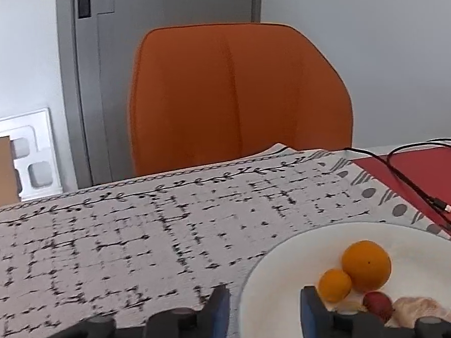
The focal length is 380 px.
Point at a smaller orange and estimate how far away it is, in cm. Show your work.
Pixel: (334, 285)
Endpoints: (322, 274), (345, 298)
Size in pixels = √((345 - 322)² + (298 - 274)²) = 33 px
Real size ≈ 2.3 cm
Distance from the camera = focal length · real size / size in pixels = 380 · 2.3 / 33 = 26.5 cm
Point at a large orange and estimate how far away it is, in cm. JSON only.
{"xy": [365, 265], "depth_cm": 25.6}
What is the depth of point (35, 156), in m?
1.364
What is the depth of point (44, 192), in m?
1.443
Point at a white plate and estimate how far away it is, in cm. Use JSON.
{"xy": [438, 257], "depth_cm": 28.1}
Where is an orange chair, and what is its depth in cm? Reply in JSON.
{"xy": [237, 102], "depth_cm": 73.3}
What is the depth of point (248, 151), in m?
0.765
